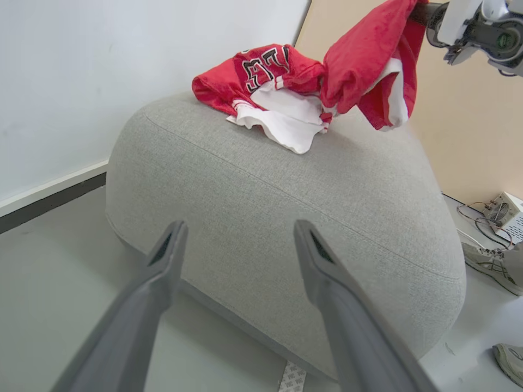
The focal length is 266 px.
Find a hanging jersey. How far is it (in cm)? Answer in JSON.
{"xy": [364, 60], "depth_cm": 31.1}
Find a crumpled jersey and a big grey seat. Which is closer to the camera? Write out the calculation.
Crumpled jersey: at (267, 77), depth ~ 40.2 cm
Big grey seat: at (267, 190), depth ~ 34.2 cm
Compare the depths: 34.2 < 40.2
Answer: big grey seat
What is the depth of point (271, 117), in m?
0.384
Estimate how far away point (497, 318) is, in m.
0.787
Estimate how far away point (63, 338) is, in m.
0.420
